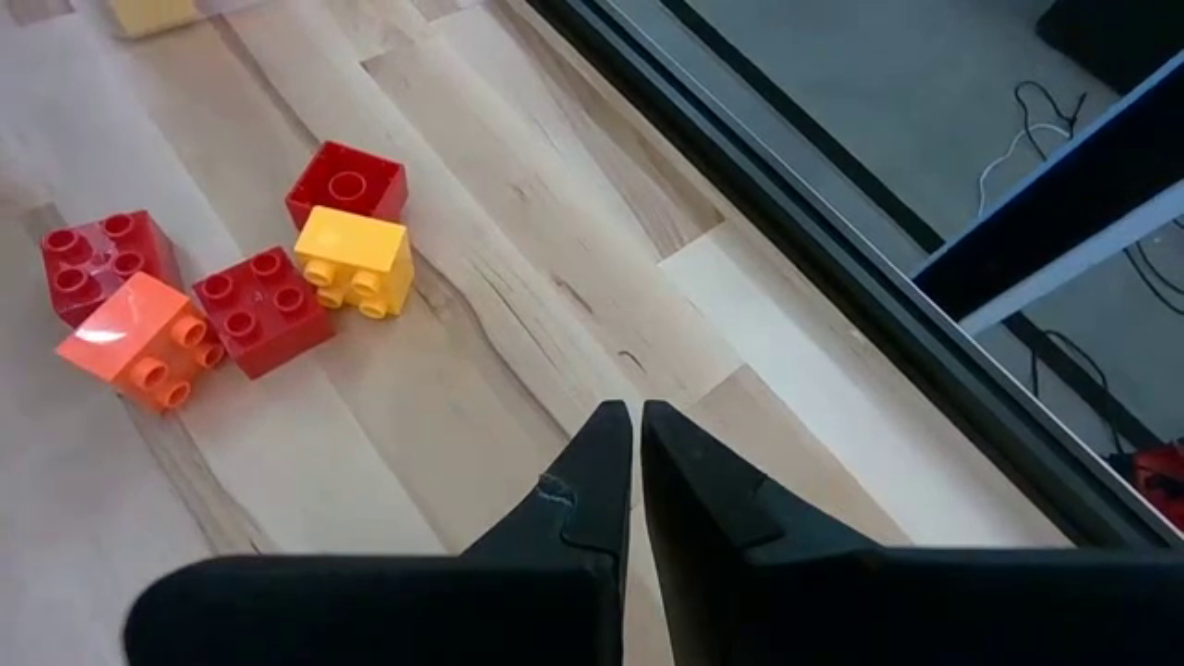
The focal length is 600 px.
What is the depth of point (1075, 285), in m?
1.45
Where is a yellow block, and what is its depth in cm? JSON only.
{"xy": [352, 246], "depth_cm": 19.9}
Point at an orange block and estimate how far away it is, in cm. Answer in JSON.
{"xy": [145, 345], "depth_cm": 17.4}
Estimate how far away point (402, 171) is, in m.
0.23
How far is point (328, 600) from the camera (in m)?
0.04
